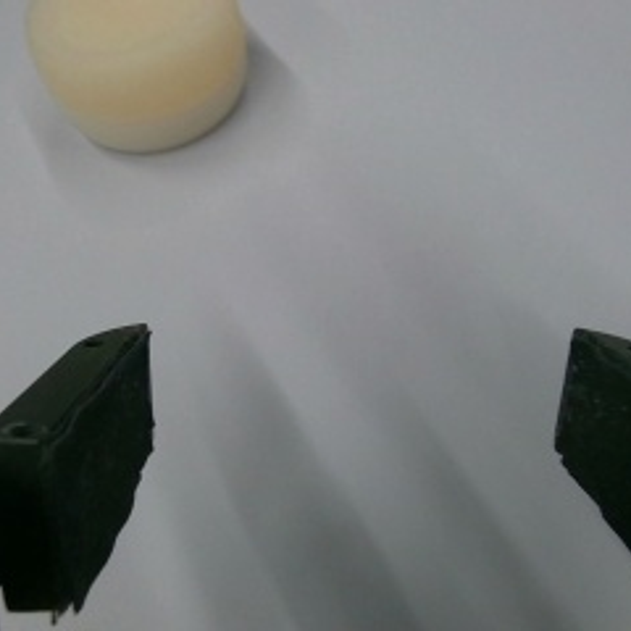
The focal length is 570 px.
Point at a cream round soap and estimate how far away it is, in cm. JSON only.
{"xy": [138, 59], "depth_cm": 15.7}
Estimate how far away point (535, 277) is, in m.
0.15
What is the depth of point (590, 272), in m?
0.15
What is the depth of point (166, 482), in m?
0.13
